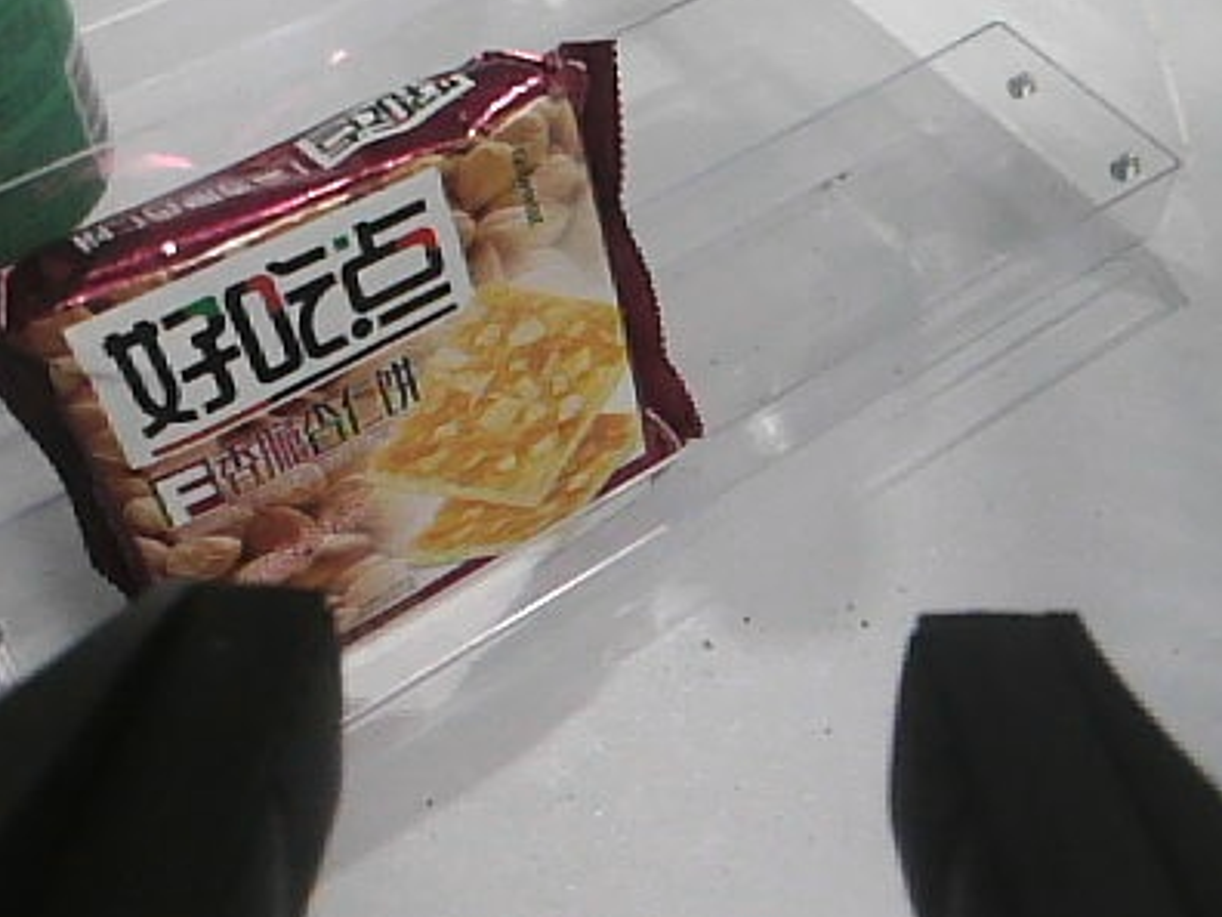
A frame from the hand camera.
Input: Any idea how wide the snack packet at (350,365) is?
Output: 13.5 centimetres
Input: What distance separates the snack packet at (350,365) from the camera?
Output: 32.0 centimetres
